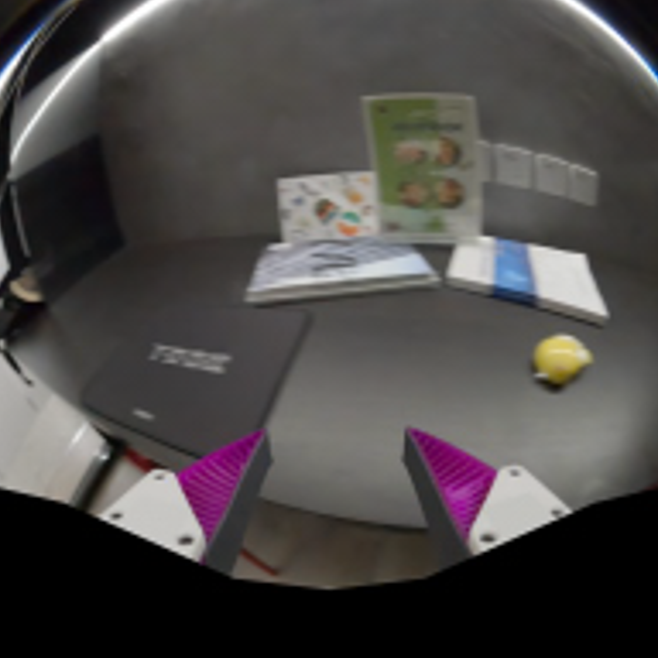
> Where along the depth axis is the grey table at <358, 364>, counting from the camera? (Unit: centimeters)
Depth: 34.1 centimetres.
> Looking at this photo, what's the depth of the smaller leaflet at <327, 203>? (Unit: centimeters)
Looks like 62.1 centimetres.
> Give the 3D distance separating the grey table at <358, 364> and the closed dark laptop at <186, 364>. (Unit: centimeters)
21.9 centimetres or so.
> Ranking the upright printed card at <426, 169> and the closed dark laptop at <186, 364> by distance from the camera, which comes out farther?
Looks like the upright printed card.
